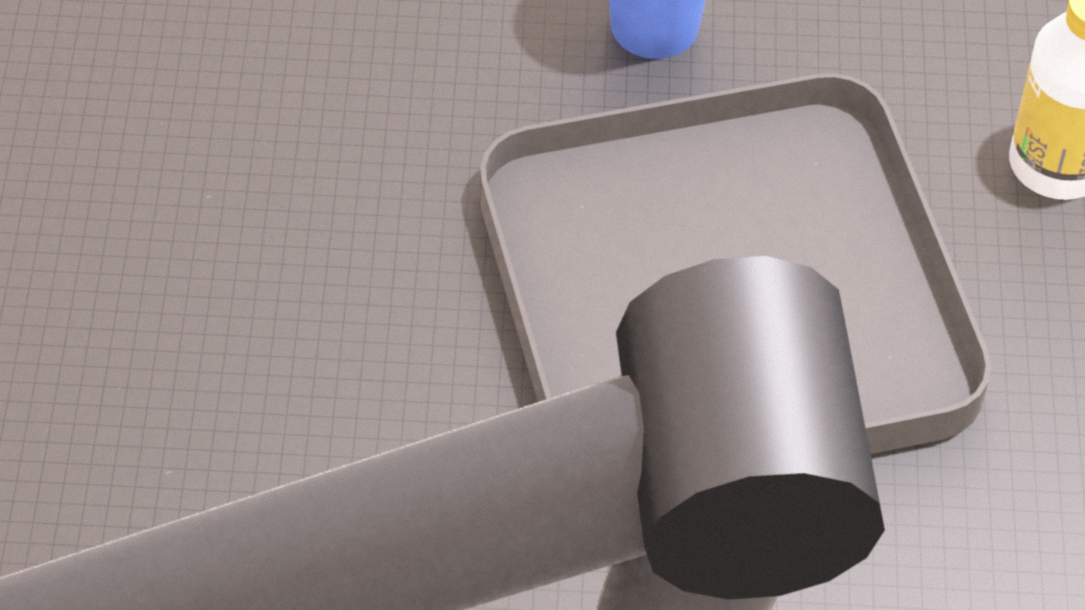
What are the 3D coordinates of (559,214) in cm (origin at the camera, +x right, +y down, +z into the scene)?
(0.9, -4.6, 145.6)

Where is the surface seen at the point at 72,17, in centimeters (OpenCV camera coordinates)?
(-25.1, -15.4, 153.2)

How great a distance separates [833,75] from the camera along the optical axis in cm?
148.5

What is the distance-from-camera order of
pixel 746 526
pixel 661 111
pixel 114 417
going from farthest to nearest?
pixel 661 111, pixel 114 417, pixel 746 526

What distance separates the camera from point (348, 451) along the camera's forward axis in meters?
1.37

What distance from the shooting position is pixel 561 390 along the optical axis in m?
1.39

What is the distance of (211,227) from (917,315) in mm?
358

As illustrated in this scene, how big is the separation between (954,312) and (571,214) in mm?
199

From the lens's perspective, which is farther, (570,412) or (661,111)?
(661,111)

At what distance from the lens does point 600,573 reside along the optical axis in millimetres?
1337

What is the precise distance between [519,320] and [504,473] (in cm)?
69.9

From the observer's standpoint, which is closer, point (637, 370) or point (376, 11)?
point (637, 370)

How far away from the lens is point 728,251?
144.4cm

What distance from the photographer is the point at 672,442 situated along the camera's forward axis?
0.68 metres

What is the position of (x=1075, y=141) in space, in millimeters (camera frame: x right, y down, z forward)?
(267, -82, 1433)

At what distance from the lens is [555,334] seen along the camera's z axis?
4.634 feet

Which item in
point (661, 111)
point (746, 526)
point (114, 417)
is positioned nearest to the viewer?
point (746, 526)

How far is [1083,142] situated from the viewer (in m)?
1.43

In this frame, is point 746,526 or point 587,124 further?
point 587,124

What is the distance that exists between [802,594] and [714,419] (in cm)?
67.1

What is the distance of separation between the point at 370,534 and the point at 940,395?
0.72m

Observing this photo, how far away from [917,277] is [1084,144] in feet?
0.35

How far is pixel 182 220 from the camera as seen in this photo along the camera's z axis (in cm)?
145.3
